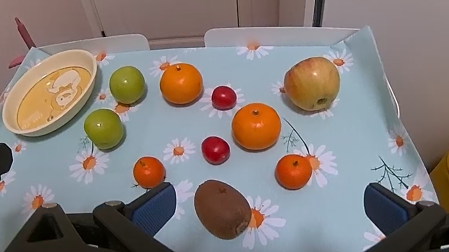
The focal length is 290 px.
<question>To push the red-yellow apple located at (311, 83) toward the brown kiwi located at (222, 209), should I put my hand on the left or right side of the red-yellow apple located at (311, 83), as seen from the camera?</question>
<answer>right</answer>
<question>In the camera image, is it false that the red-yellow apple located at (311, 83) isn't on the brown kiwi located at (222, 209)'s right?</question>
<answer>yes</answer>
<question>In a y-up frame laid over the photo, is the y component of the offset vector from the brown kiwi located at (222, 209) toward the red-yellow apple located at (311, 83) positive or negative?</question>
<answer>positive</answer>
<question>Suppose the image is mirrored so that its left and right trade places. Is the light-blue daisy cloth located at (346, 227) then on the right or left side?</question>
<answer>left</answer>
